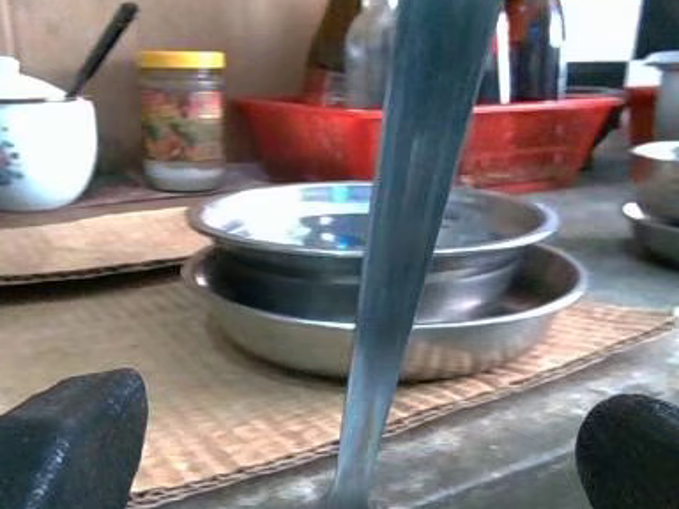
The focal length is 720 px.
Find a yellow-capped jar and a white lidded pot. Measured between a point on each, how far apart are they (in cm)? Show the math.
Yellow-capped jar: pixel (183, 113), depth: about 62.2 cm
White lidded pot: pixel (11, 144), depth: about 53.2 cm
Offset in the image plane: about 12.2 cm
Depth offset = 62.2 - 53.2 = 9.0 cm
Total distance = sqrt(offset in the image plane^2 + depth offset^2) = sqrt(12.2^2 + 9.0^2) = 15.2 cm
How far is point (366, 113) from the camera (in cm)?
55.3
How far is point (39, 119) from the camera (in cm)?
53.5
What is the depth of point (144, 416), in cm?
10.3
